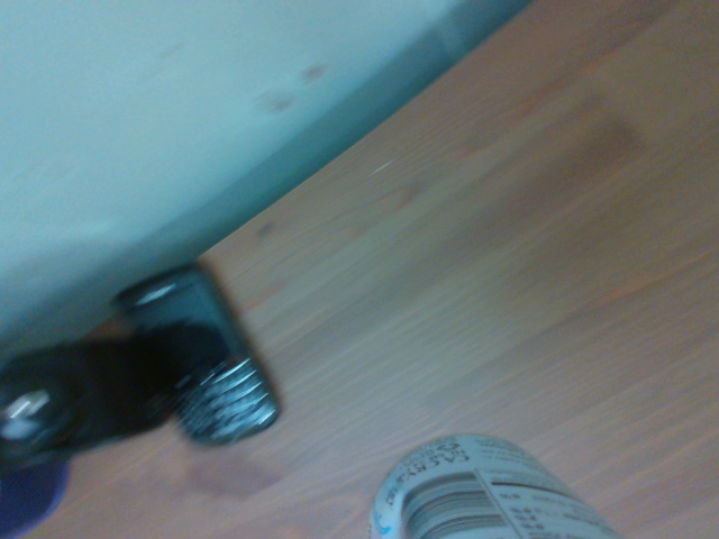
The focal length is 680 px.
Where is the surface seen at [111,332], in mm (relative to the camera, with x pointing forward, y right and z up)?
(438, -158, -40)

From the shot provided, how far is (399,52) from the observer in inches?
15.81

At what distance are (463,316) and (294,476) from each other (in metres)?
0.137

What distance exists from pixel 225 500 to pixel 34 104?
0.246 metres

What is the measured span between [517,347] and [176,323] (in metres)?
0.196

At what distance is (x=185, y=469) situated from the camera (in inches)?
16.35

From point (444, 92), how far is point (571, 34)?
2.72 inches

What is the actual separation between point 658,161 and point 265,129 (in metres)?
0.215

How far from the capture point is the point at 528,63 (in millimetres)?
356

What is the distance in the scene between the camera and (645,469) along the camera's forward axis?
0.362 meters

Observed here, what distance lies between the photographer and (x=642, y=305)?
1.171 feet

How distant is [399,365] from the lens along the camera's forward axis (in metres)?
0.381

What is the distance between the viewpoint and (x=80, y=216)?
1.264 feet

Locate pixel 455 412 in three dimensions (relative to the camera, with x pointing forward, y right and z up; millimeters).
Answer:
(375, 53, -78)

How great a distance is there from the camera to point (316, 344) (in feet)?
1.284

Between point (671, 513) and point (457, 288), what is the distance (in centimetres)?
16.2

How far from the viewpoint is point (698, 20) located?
1.106 feet

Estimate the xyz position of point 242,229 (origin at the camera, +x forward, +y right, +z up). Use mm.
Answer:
(402, -69, 25)
